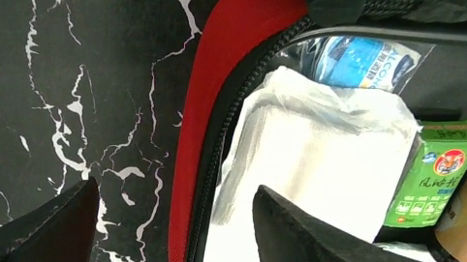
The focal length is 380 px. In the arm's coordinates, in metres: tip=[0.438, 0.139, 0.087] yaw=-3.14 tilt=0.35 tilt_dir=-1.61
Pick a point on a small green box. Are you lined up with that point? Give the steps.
Small green box: pixel (449, 144)
Where the gripper would land: (173, 116)
Error right in the image ≈ 0.131 m
Error up in the image ≈ 0.001 m
Image right, in the arm's axes = (cos(yaw), sin(yaw)) = (cos(-3.14), sin(-3.14)) = (-1.000, -0.002)
Image up, in the arm's axes = (-sin(yaw), cos(yaw)) = (0.002, -1.000)
Move = error right × image right + error up × image up = 0.131 × (-1.000, -0.002) + 0.001 × (0.002, -1.000) = (-0.131, -0.001) m
Target = tip + move = (0.438, 0.139) + (-0.131, -0.001) = (0.307, 0.138) m
Distance to move = √((-0.131)² + (-0.001)²) = 0.131 m
Lined up (within 0.02 m)? 0.131 ≥ 0.02, so no
